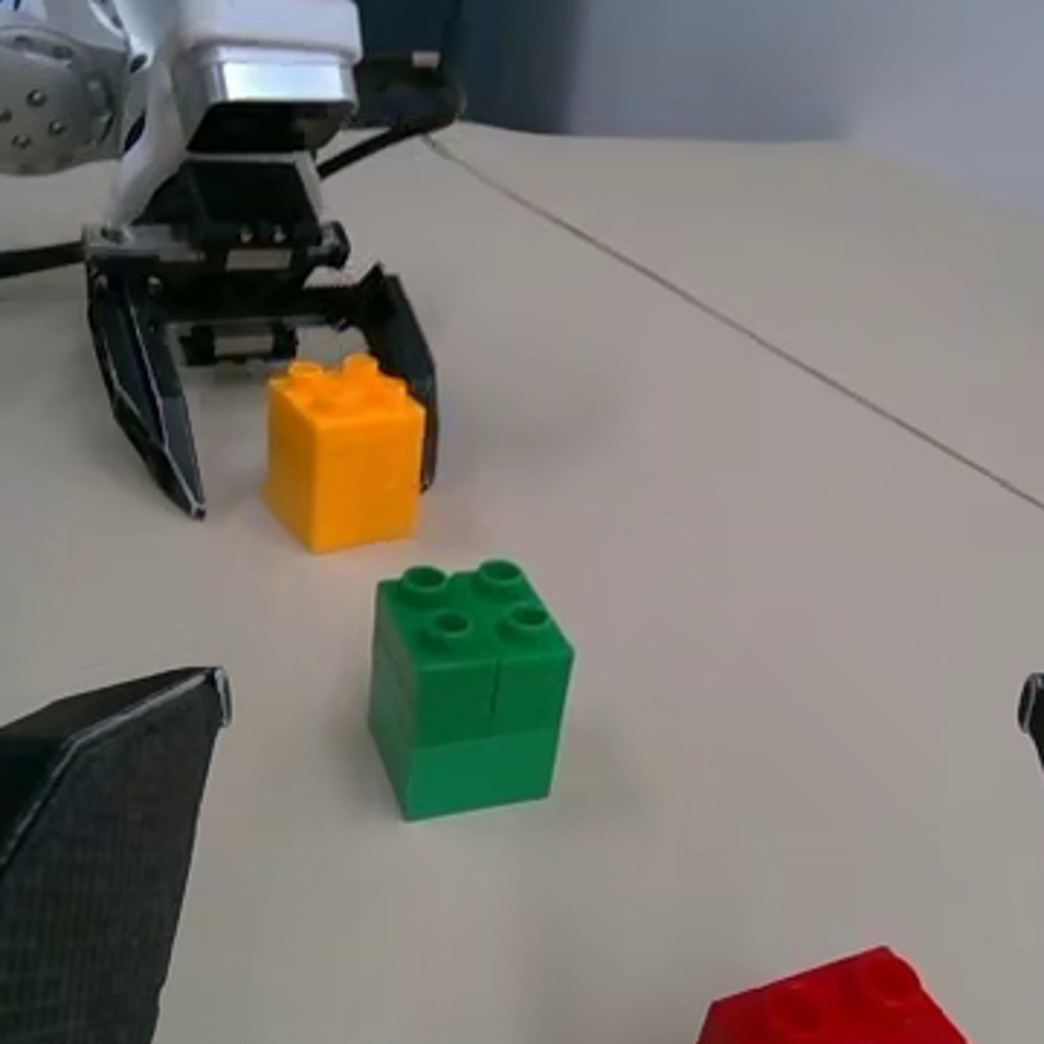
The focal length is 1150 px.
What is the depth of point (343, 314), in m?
0.37
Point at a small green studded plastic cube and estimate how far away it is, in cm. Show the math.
Position in the image: (471, 653)
Edge pixels: (472, 572), (472, 807)
Size in pixels = 807 - 572 = 235 px
True size: about 4.8 cm
Depth = focal length * true size / size in pixels = 1150 * 4.8 / 235 = 23.5 cm
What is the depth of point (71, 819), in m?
0.07
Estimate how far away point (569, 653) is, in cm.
21.9
